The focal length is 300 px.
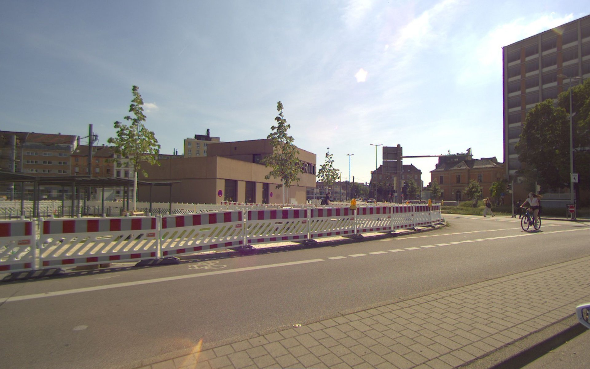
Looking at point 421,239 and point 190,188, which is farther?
point 190,188

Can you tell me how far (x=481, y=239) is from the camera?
10125 mm

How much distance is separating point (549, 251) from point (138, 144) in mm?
14045

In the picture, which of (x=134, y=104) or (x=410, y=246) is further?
(x=134, y=104)

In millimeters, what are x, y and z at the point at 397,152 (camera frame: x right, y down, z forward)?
(8992, -2956, 27135)

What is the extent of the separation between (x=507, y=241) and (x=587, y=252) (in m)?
2.61

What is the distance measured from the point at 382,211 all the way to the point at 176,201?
63.6 feet

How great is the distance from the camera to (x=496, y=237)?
410 inches

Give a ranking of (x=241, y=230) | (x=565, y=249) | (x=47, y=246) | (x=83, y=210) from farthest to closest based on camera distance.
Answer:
(x=83, y=210)
(x=241, y=230)
(x=47, y=246)
(x=565, y=249)

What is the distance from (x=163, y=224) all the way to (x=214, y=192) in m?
17.4

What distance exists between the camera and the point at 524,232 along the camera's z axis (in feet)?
40.2

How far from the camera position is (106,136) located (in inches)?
464

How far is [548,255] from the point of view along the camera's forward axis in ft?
23.4

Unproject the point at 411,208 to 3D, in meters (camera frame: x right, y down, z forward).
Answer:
(5.17, 0.95, 13.62)

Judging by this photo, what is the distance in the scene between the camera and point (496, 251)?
774cm

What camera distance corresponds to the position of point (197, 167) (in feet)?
81.3

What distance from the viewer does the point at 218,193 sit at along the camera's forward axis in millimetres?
24471

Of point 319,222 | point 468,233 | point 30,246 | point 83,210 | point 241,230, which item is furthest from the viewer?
point 83,210

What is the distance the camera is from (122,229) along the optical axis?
22.1 feet

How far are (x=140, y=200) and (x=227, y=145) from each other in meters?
13.9

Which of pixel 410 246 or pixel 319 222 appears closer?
pixel 410 246

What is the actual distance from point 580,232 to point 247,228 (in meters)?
14.4

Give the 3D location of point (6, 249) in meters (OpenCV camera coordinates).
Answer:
(-7.94, 1.66, 8.26)
